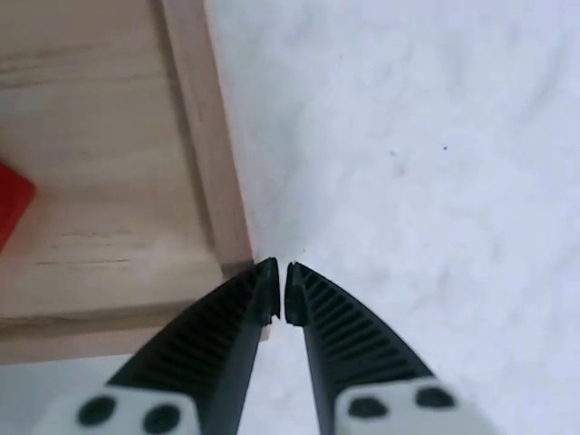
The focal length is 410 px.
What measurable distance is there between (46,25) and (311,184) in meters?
0.086

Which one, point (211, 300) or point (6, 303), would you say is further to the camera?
point (6, 303)

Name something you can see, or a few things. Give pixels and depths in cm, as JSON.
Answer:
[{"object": "tray", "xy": [204, 163], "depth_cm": 12.2}]

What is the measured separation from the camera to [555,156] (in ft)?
0.404

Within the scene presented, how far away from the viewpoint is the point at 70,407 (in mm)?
73

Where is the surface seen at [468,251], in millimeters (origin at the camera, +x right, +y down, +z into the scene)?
(56, 11, 136)

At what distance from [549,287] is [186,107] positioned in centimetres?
13.4

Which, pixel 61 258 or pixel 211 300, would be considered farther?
pixel 61 258

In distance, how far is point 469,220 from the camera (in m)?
0.132

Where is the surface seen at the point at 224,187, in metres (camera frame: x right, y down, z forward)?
(-0.023, -0.009, 0.125)

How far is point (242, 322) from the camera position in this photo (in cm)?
10.4

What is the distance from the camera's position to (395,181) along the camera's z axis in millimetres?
127

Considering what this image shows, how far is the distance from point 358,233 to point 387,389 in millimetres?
63

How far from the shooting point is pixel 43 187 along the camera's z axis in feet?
0.429

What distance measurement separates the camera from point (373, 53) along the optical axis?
11.3 cm

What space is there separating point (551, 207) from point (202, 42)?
0.116 metres

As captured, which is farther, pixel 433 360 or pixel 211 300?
pixel 433 360

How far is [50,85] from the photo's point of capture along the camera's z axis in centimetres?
11.8
